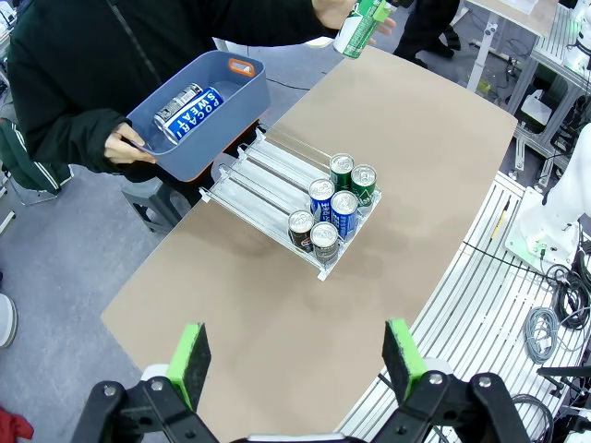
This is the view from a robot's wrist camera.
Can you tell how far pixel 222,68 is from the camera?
70.0 centimetres
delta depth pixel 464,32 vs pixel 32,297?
63.8 centimetres
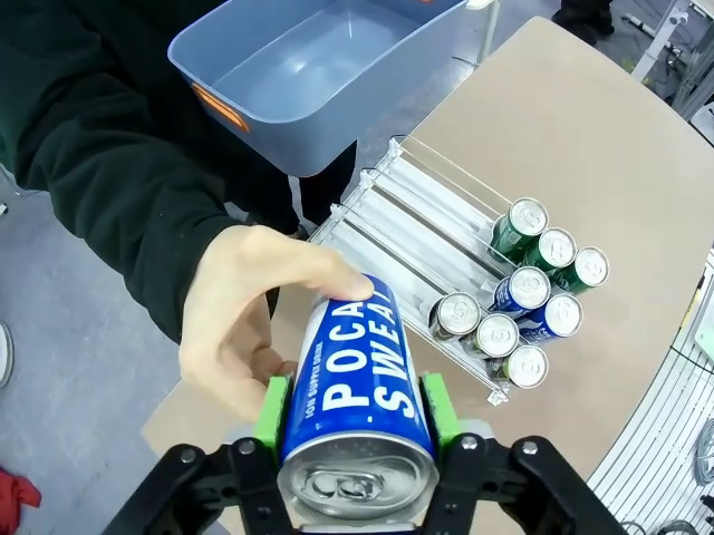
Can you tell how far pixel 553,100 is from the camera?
67.0 centimetres
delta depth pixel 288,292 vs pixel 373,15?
17.5 centimetres
